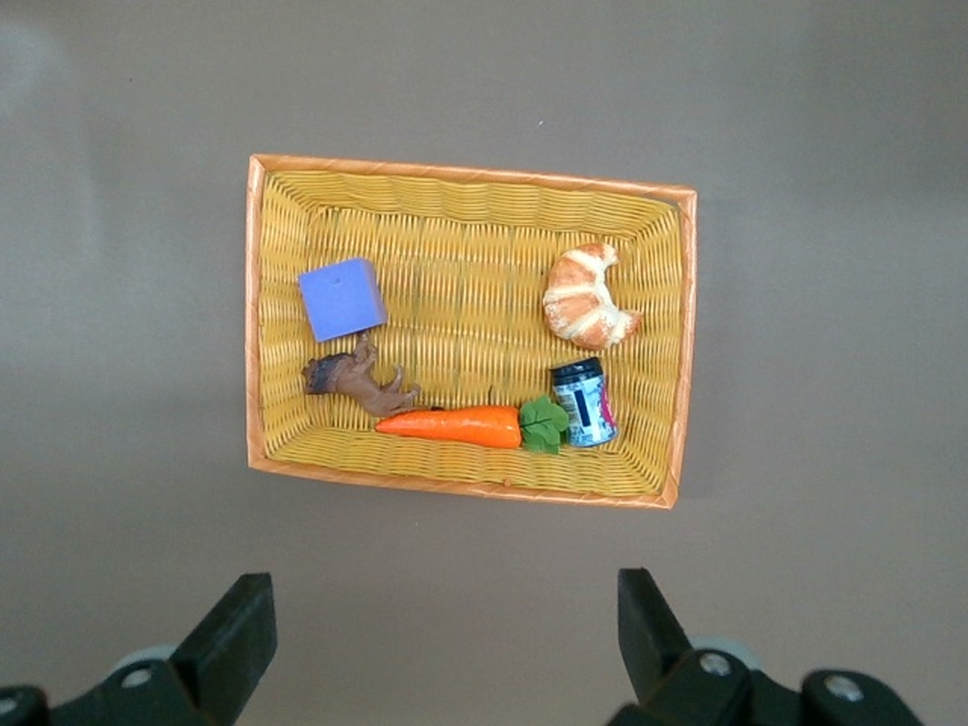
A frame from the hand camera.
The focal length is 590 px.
the yellow basket @ x=462, y=242 forward distance from tips along the gripper's pointing direction	422 mm.
Wrist camera up/down from the gripper's centerline toward the yellow basket @ x=462, y=242	Up.
